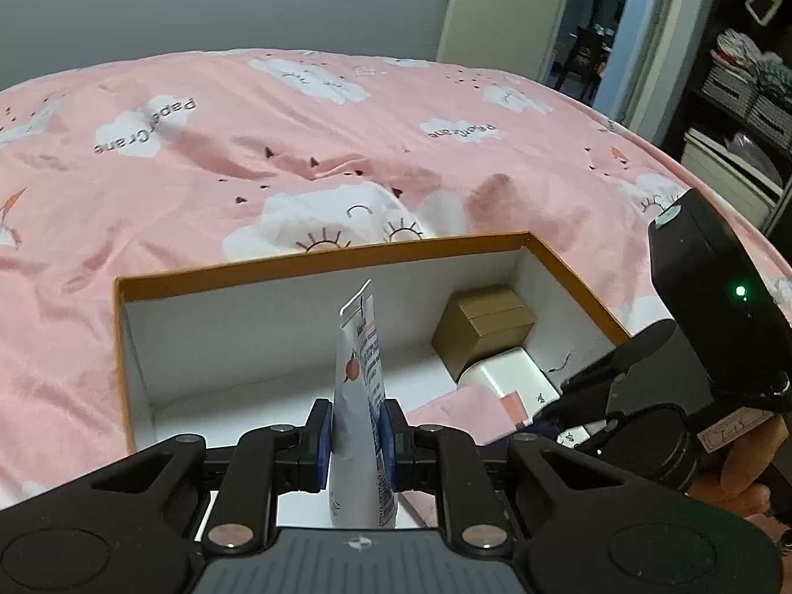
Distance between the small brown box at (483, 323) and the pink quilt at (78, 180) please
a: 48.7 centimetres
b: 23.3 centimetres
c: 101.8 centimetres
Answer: a
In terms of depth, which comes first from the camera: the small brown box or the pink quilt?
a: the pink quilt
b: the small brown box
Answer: b
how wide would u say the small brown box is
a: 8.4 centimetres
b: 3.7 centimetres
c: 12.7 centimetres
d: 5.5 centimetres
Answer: d
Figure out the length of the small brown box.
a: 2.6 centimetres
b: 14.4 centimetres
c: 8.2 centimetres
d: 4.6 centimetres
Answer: c
